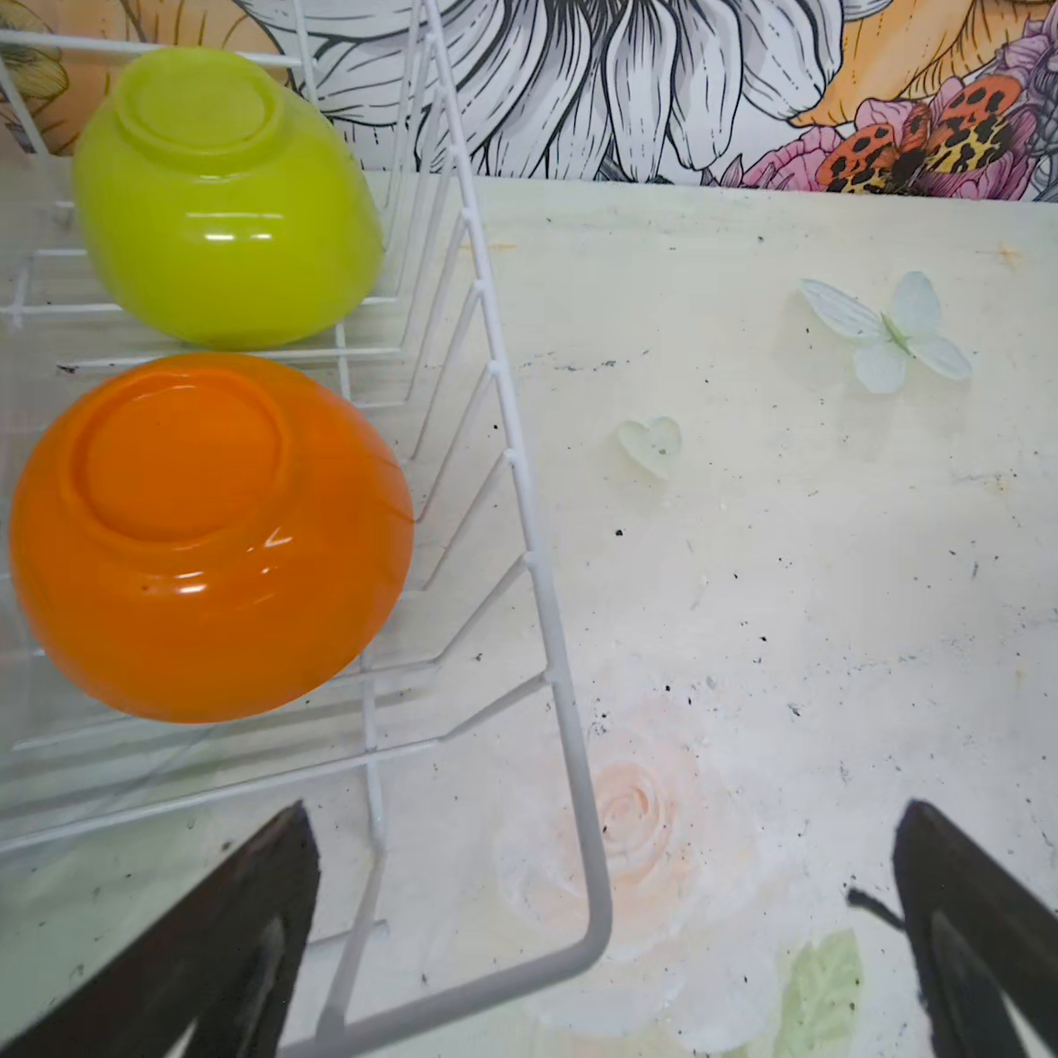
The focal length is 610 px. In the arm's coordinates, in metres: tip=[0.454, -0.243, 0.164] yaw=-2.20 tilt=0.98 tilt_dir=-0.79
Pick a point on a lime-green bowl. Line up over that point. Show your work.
Lime-green bowl: pixel (225, 201)
Going straight down, the gripper lands at: (510, 850)
Gap right in the picture: about -0.121 m
Gap up in the picture: about 0.190 m
Picture right, in the arm's axes = (cos(yaw), sin(yaw)) = (cos(-2.20), sin(-2.20)) = (-0.589, -0.808)
Picture up, in the arm's axes = (-sin(yaw), cos(yaw)) = (0.808, -0.589)
Move = gap right * picture right + gap up * picture up = -0.121 * (-0.589, -0.808) + 0.190 * (0.808, -0.589) = (0.225, -0.014) m
Target = tip + move = (0.454, -0.243) + (0.225, -0.014) = (0.679, -0.257) m
Length of the move = sqrt(0.225^2 + (-0.014)^2) = 0.225 m
Lined up before the move (within 0.02 m)? 0.225 >= 0.02, so no
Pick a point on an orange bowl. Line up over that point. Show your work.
Orange bowl: pixel (207, 539)
Going straight down, the gripper lands at: (510, 850)
Gap right in the picture: about -0.092 m
Gap up in the picture: about 0.069 m
Picture right, in the arm's axes = (cos(yaw), sin(yaw)) = (cos(-2.20), sin(-2.20)) = (-0.589, -0.808)
Picture up, in the arm's axes = (-sin(yaw), cos(yaw)) = (0.808, -0.589)
Move = gap right * picture right + gap up * picture up = -0.092 * (-0.589, -0.808) + 0.069 * (0.808, -0.589) = (0.110, 0.034) m
Target = tip + move = (0.454, -0.243) + (0.110, 0.034) = (0.564, -0.209) m
Length of the move = sqrt(0.110^2 + 0.034^2) = 0.115 m
Lined up before the move (within 0.02 m)? 0.115 >= 0.02, so no
